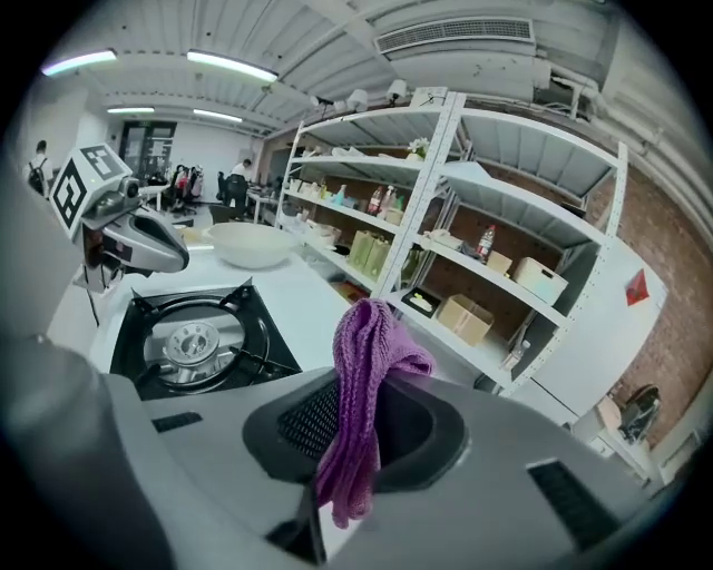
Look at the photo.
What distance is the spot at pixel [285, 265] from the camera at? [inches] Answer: Approximately 23.0 inches.
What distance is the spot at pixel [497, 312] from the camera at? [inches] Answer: Approximately 45.3 inches.
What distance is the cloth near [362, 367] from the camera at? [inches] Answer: Approximately 3.4 inches.
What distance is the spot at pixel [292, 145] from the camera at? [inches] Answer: Approximately 87.2 inches.
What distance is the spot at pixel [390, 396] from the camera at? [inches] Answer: Approximately 3.1 inches.
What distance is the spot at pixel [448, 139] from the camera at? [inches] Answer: Approximately 28.3 inches.
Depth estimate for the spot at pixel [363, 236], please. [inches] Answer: It's about 48.4 inches away.
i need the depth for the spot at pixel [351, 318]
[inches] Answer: Around 4.0 inches.
